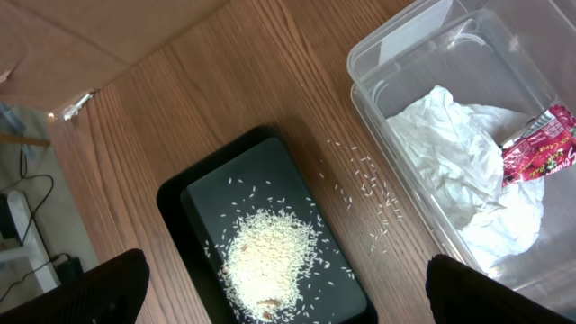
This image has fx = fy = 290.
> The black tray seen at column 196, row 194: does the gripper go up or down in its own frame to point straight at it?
down
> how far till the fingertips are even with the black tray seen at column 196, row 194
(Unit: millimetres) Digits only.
277
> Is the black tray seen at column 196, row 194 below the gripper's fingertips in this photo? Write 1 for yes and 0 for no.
0
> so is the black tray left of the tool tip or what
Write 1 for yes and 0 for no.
1
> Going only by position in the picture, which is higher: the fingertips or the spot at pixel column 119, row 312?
the fingertips
